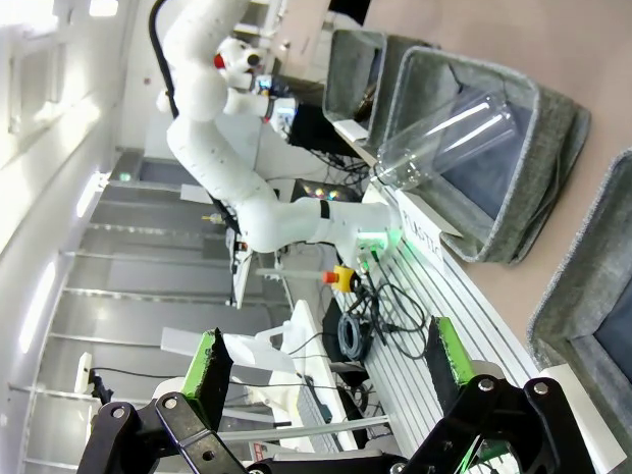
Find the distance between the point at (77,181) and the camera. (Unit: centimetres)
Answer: 356.7 centimetres
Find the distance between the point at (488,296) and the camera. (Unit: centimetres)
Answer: 47.8 centimetres
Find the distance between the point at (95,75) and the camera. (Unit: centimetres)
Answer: 344.1 centimetres
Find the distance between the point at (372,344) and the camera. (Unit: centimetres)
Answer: 100.5 centimetres
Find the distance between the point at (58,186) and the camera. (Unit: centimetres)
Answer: 301.1 centimetres
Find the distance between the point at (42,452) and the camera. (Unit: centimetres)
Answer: 197.2 centimetres
